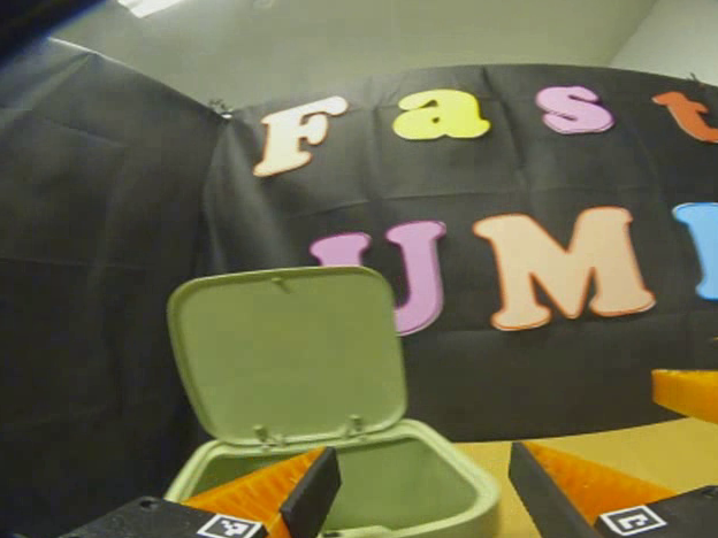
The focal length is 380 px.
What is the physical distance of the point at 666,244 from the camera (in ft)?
1.882

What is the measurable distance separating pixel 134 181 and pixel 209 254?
331 mm

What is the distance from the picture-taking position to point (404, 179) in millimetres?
823

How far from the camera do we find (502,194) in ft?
2.409

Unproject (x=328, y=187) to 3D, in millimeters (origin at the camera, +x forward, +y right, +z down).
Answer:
(895, -81, -232)

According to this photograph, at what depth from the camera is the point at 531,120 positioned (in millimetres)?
762

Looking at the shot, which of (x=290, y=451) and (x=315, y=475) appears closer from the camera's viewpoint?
(x=315, y=475)

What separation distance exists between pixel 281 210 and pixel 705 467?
114.9 centimetres

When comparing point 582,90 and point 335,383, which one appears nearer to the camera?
point 335,383

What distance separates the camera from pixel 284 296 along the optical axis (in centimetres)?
31.8

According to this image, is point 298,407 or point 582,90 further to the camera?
point 582,90

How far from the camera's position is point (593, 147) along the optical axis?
687 millimetres

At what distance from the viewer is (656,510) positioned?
47mm

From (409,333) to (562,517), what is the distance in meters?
0.724

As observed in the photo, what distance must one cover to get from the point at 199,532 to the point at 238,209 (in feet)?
3.321

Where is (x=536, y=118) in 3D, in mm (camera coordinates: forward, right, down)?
(757, 418, -441)

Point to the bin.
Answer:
(419,517)

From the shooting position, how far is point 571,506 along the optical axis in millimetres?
68
